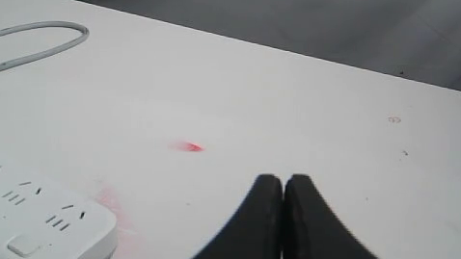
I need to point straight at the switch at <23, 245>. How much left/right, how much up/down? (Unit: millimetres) Left by 145 millimeters, down by 100 millimeters
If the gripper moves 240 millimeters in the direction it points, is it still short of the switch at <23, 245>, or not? No
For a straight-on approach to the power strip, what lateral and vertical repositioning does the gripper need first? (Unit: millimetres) Left by 137 millimeters, down by 101 millimeters
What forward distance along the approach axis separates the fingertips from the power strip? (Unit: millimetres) 135 millimeters
